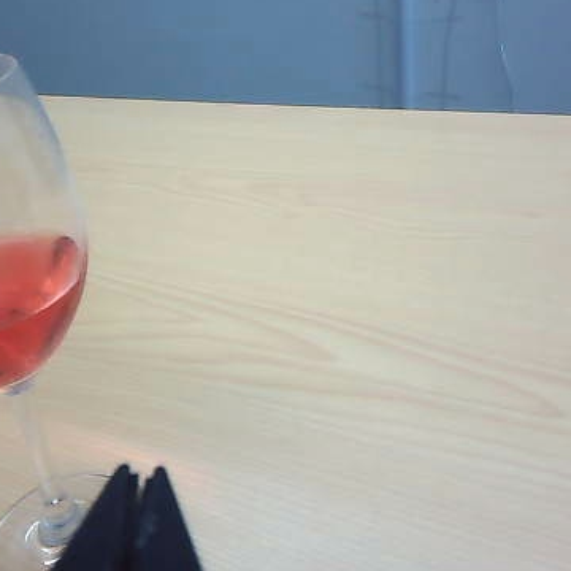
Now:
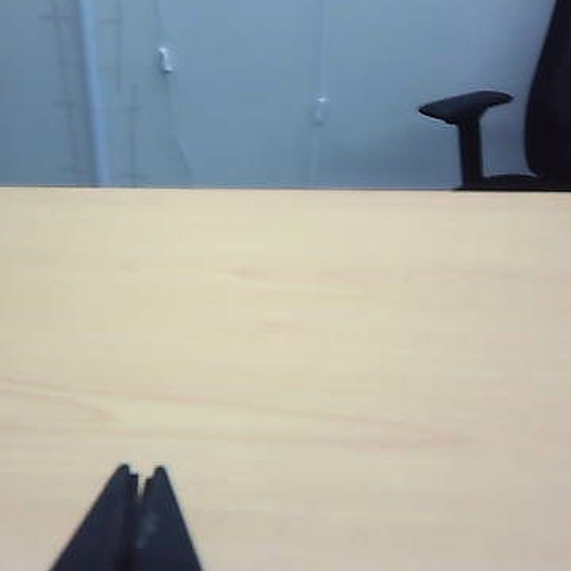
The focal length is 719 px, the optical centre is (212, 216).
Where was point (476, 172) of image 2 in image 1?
out of view
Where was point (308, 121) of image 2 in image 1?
out of view
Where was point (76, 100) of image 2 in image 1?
[387, 11]
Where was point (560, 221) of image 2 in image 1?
out of view
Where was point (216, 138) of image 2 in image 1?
[549, 52]
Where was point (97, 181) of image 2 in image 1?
[403, 101]
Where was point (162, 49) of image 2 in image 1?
out of view
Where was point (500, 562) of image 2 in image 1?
out of view
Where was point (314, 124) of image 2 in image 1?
out of view
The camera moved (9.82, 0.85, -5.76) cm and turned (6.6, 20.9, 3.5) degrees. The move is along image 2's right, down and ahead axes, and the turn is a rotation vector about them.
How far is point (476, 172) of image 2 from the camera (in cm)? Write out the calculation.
Same point in image 1: out of view, so can't triangulate
Depth ≈ 165.7 cm
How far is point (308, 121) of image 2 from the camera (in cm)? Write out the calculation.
Same point in image 1: out of view, so can't triangulate
Depth ≈ 193.1 cm
